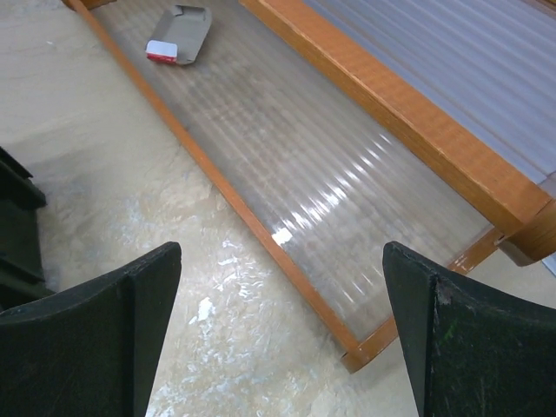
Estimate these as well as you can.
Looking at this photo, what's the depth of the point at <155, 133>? 31.8 cm
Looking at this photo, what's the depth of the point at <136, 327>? 10.4 cm
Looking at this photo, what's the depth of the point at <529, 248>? 10.6 cm
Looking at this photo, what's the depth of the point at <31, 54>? 36.5 cm
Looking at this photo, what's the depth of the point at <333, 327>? 21.2 cm
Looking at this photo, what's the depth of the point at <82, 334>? 7.7 cm
